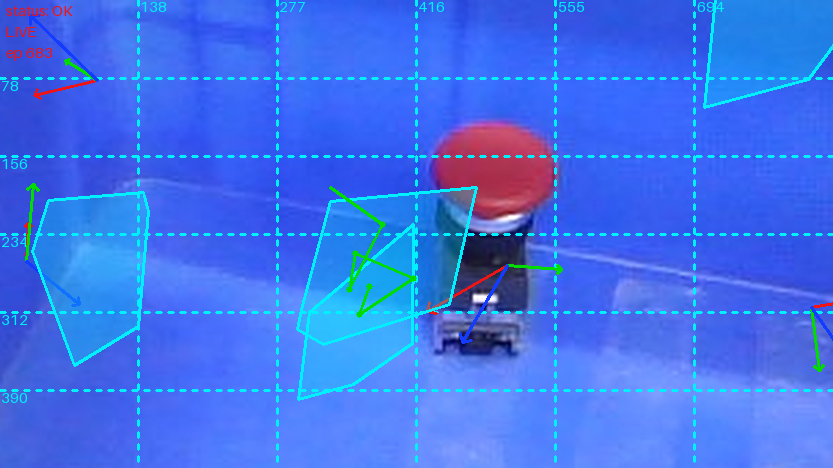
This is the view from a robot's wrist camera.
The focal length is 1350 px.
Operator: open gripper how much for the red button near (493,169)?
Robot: approx. 3.8 centimeters
